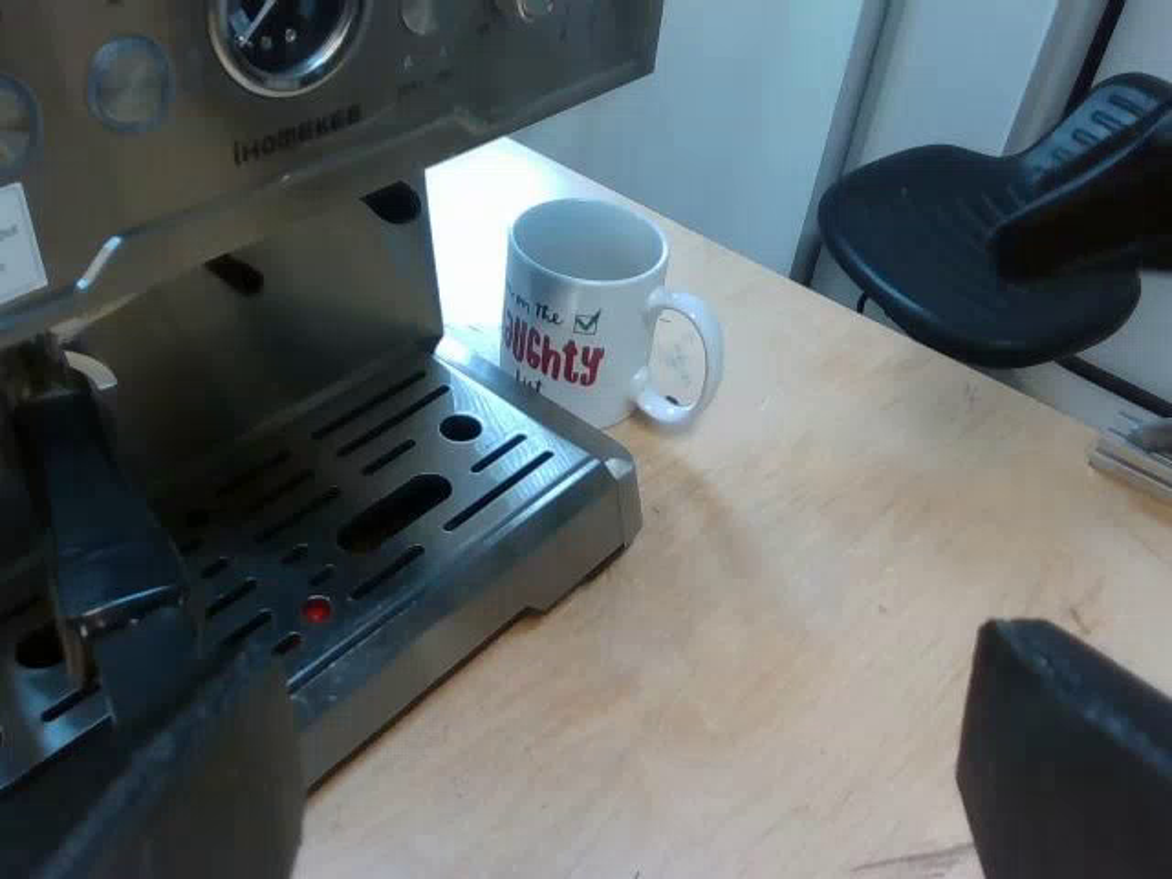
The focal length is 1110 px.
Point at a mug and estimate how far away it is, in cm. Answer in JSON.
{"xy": [588, 297], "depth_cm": 52.4}
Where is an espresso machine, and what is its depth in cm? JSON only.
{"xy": [279, 504], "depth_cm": 44.2}
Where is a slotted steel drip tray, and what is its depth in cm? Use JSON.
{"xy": [372, 535], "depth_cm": 43.9}
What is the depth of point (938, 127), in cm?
122.9
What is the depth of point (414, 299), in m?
0.511
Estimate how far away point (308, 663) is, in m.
0.388
